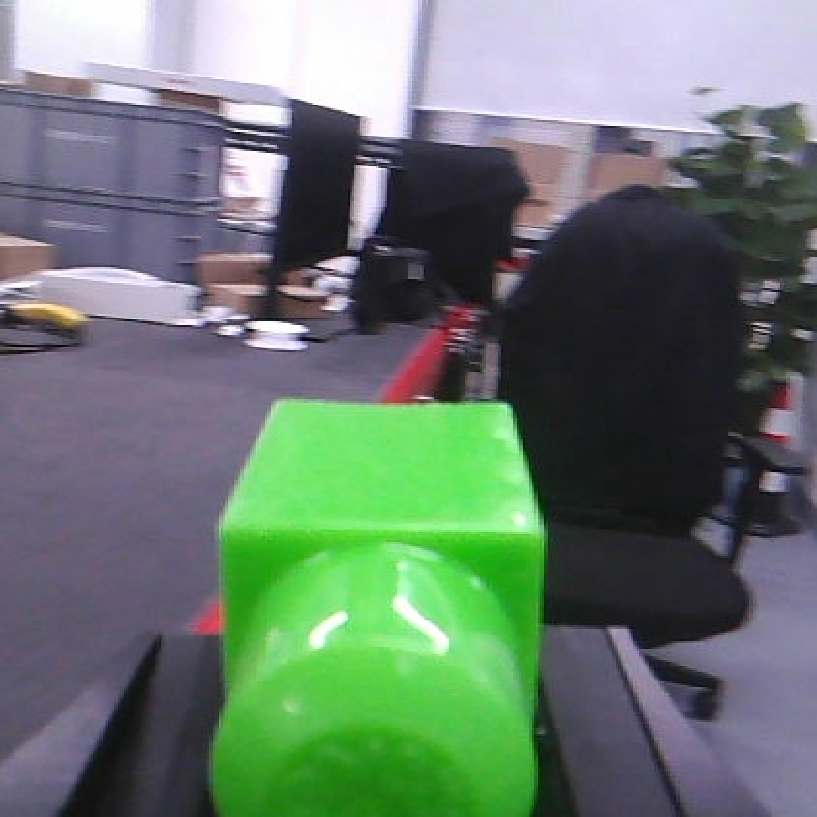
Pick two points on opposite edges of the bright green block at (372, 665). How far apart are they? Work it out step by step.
Actual span ≈ 3.0 cm
Edge pixels: (224, 661), (539, 671)
Apparent span = sqrt((539 - 224)^2 + (671 - 661)^2) = 315 px
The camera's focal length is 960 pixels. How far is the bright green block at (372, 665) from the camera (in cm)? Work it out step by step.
Distance = focal length * actual span / apparent span = 960 * 3.0 / 315 = 9.1 cm
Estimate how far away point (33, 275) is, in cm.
193.5
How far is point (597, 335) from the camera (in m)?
2.046
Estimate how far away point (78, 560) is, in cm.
89.0
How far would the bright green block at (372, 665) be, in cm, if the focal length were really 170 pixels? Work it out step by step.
Distance = focal length * actual span / apparent span = 170 * 3.0 / 315 = 1.6 cm
